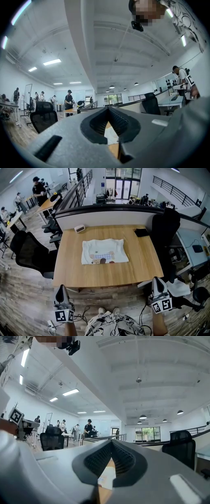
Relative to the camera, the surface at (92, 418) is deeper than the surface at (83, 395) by 2.2 meters.
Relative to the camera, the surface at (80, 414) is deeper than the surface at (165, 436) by 2.4 meters.
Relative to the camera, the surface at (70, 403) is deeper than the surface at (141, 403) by 1.3 meters.
